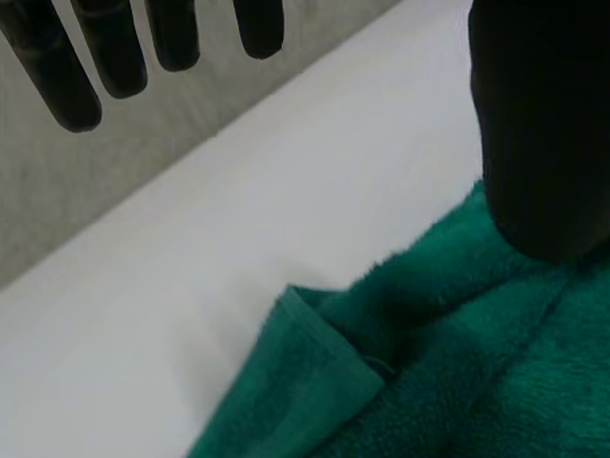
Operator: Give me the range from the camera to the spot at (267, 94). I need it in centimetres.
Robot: 70cm
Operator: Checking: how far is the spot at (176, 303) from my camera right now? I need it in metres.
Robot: 0.40m
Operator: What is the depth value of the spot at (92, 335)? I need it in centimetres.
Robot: 42cm
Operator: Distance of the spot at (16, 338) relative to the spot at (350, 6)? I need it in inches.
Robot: 23in
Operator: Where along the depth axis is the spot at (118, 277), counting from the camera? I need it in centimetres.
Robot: 48cm
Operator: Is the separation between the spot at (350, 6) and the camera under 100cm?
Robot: yep
